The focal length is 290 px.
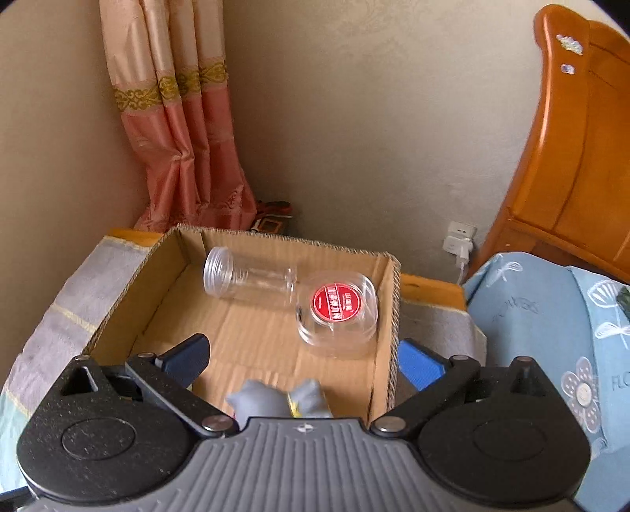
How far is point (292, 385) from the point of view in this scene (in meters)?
0.25

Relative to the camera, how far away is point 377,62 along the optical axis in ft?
1.85

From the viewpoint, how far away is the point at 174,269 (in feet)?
1.07

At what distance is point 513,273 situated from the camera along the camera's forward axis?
0.51 metres

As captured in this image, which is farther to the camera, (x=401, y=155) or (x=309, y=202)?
(x=309, y=202)

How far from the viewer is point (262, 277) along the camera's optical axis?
33.2 centimetres

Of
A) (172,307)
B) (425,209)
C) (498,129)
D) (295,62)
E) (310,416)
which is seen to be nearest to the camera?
(310,416)

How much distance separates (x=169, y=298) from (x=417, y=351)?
28.8cm

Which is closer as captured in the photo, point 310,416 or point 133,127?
point 310,416

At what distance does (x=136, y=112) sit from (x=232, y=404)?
1.883 ft

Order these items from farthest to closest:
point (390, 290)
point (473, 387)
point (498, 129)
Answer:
point (498, 129) > point (390, 290) > point (473, 387)

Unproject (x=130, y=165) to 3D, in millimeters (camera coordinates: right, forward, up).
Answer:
(-437, 605, 260)

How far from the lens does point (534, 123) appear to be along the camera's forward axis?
0.42 meters

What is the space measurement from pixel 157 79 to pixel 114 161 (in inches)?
9.49

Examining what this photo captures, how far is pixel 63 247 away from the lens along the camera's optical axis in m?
0.48

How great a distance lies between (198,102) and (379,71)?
0.43 metres

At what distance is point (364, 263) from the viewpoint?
0.30m

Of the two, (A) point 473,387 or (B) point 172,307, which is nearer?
(A) point 473,387

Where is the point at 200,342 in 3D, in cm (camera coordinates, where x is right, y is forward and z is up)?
(-4.5, 11.9, -3.1)

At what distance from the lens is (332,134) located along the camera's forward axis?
0.74 m

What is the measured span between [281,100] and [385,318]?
69.3 cm

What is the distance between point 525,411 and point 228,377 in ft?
0.82

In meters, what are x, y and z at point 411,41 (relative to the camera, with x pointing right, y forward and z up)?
(0.248, 0.497, 0.534)
